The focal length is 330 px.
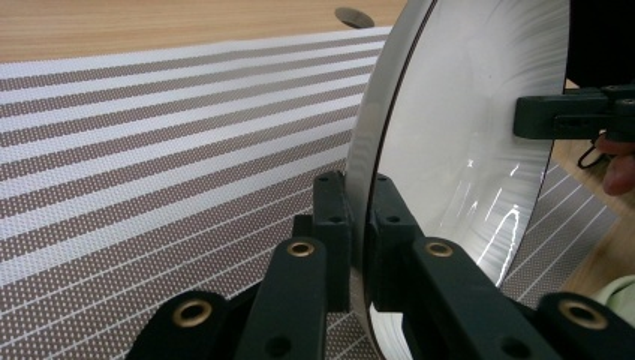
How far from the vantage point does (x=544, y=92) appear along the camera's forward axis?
18.9cm

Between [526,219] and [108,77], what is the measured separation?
0.293 meters

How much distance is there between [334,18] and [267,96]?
0.564 ft

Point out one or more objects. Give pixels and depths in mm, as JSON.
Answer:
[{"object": "plate", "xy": [463, 135], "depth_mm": 185}]

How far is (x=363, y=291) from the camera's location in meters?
0.087

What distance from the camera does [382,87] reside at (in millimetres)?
85

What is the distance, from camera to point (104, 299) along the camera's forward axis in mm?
144

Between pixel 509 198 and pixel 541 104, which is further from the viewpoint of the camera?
pixel 509 198

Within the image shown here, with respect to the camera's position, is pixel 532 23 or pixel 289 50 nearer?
pixel 532 23

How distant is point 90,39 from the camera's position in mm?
241

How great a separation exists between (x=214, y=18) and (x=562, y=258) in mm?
351

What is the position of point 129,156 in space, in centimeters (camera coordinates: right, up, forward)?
(-11.0, 1.4, 19.0)

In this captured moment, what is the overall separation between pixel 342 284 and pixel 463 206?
5.59 inches

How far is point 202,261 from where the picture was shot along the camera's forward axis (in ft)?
0.542

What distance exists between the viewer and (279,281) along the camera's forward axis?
6.1 cm

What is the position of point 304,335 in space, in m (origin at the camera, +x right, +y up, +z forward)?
(-0.002, -0.024, 0.050)

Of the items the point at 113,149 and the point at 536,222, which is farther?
the point at 536,222

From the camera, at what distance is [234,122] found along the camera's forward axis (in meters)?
0.229
